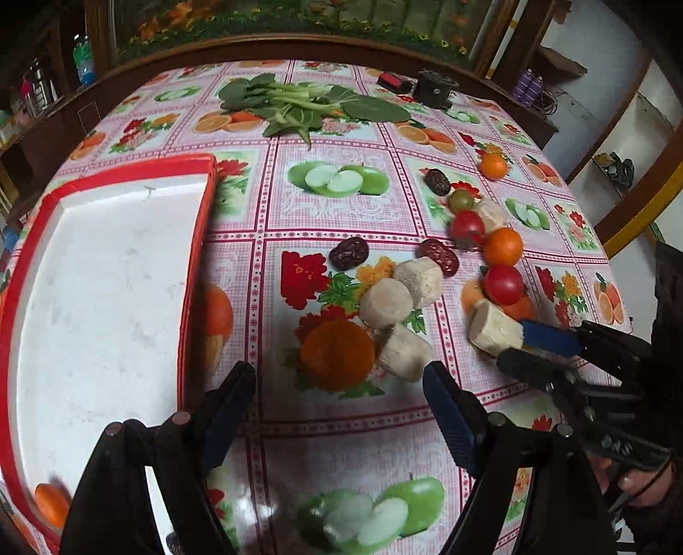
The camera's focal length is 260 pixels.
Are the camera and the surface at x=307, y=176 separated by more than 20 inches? No
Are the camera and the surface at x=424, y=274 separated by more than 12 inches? No
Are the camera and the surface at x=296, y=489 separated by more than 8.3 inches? No
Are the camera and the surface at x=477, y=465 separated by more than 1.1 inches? Yes
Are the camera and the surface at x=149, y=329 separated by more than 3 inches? Yes
